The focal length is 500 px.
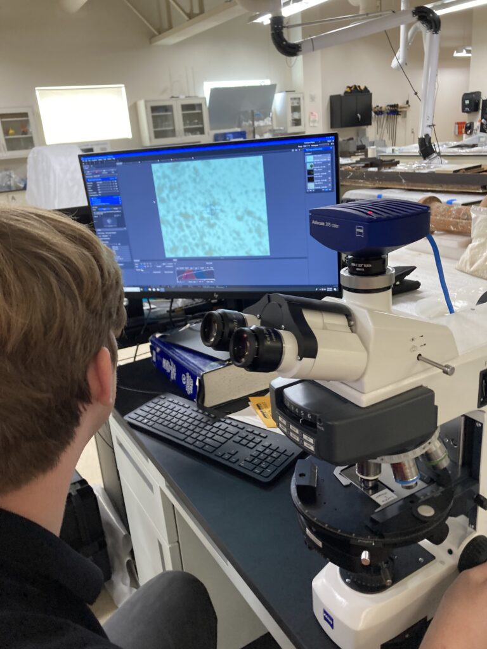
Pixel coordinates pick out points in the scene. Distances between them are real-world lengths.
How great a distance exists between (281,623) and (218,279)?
79 centimetres

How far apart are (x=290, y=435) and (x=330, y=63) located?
679 cm

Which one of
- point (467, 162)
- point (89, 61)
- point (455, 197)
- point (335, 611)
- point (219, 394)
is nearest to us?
point (335, 611)

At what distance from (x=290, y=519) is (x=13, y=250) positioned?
1.83 feet

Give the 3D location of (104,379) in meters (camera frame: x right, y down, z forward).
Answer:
(-0.16, 0.07, 0.58)

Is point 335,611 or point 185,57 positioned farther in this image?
point 185,57

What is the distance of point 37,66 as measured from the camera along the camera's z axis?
217 inches

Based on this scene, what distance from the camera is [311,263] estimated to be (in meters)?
1.12

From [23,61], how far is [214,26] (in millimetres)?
2514

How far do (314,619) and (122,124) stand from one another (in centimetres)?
656

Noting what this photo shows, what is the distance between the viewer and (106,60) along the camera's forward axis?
5938 mm

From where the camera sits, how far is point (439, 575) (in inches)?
23.9

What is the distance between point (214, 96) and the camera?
6043mm

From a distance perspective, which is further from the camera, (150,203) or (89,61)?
(89,61)

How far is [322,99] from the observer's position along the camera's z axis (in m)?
6.27

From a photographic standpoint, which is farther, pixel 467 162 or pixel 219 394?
pixel 467 162

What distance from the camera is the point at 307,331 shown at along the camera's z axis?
19.2 inches

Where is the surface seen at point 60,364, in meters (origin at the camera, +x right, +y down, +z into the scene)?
(-0.19, 0.04, 0.51)

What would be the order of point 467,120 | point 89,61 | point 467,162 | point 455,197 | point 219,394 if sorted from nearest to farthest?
point 219,394, point 455,197, point 467,162, point 89,61, point 467,120

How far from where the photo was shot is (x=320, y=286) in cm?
113

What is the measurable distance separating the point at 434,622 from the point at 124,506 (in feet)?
3.89

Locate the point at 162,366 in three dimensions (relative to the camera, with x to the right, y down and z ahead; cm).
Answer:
(-21, 11, 127)

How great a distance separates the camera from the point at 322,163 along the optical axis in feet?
3.43
